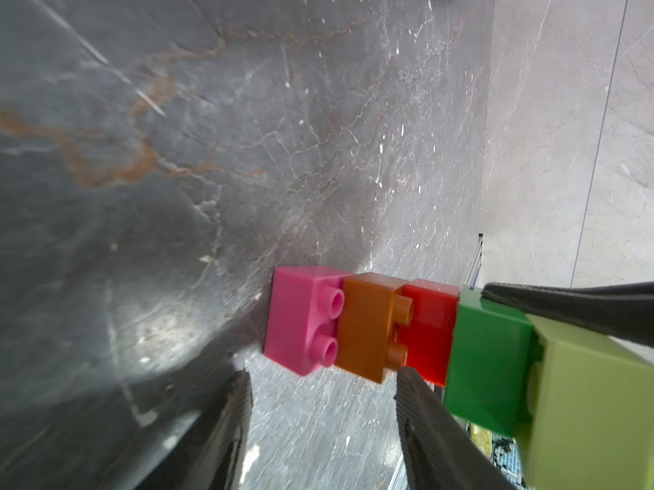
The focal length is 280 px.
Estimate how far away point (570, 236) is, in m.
0.580
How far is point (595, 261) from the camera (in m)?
0.571
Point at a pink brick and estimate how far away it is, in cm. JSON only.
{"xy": [308, 299], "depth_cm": 9.2}
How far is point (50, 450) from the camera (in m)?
0.057
